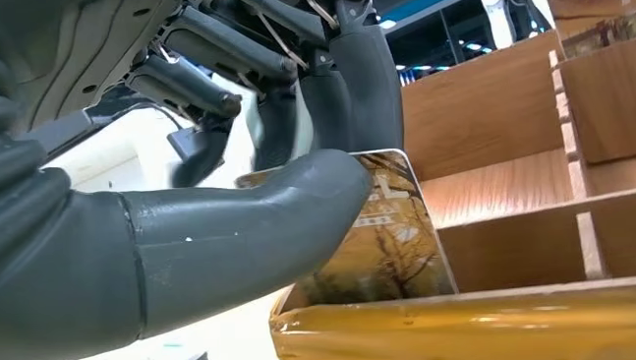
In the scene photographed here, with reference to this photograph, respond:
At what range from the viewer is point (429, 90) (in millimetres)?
254

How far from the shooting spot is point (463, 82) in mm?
243

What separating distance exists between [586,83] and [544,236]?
0.107 m

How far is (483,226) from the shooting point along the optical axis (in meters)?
0.129

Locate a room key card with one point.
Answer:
[382,243]

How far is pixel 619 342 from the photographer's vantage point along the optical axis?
0.290ft

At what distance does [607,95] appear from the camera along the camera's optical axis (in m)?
0.186

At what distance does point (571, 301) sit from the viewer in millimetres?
93

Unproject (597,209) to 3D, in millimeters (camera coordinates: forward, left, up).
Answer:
(114, -77, -8)

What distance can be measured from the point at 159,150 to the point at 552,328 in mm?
578

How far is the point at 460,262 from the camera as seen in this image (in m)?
0.136

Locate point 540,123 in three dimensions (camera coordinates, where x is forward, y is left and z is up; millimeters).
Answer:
(229, -123, 31)

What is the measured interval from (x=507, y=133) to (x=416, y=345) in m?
0.166

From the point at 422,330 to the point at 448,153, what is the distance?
0.166 metres

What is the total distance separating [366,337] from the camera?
12.2cm
